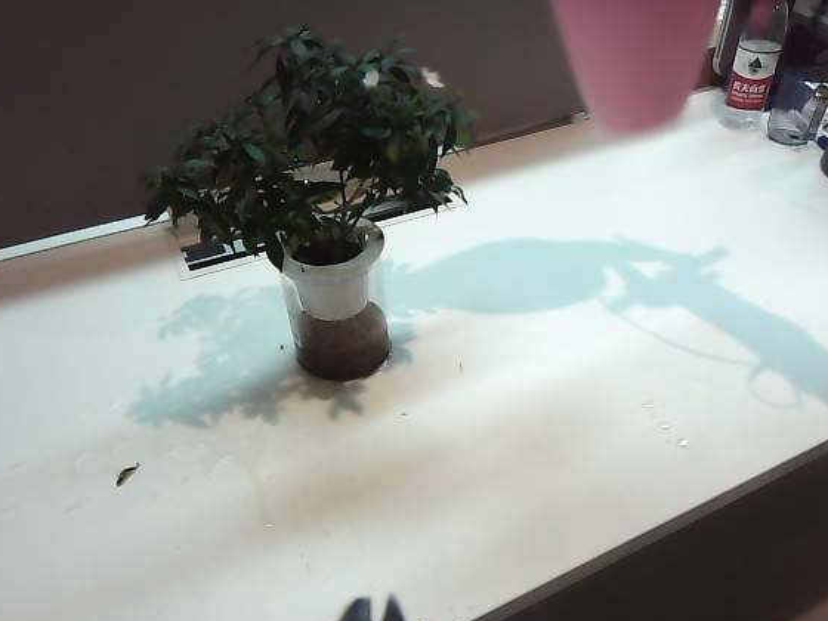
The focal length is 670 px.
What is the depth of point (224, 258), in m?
0.873
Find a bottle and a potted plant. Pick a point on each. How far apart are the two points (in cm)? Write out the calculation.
Bottle: at (765, 30), depth ≈ 105.0 cm
Potted plant: at (342, 133), depth ≈ 50.4 cm
Gap in the image plane ≈ 67.2 cm
Depth gap = 105.0 - 50.4 = 54.6 cm
Total distance = sqrt(gap in the image plane^2 + depth gap^2) = sqrt(67.2^2 + 54.6^2) = 86.6 cm
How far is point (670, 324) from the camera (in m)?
0.763
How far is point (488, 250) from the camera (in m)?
0.881
